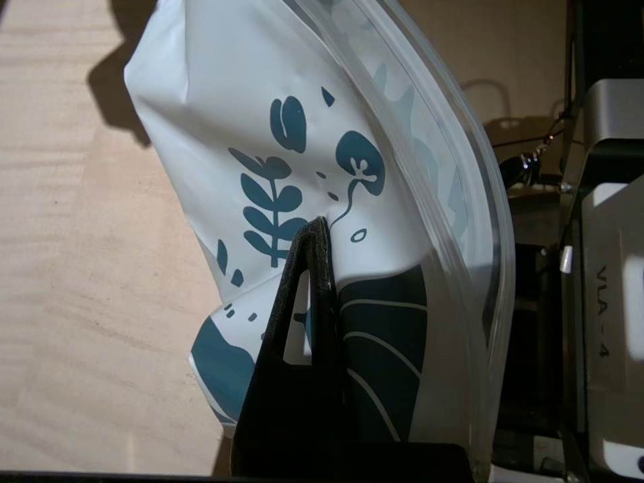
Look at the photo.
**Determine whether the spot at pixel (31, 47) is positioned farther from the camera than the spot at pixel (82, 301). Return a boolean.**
true

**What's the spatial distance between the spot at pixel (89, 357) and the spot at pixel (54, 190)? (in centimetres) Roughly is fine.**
9

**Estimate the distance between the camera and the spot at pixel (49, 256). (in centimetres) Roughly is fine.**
20

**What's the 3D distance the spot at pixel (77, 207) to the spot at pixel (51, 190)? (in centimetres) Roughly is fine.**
2

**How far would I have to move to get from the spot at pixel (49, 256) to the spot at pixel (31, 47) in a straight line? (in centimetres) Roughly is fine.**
13

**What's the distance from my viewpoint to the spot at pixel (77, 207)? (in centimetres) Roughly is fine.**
20

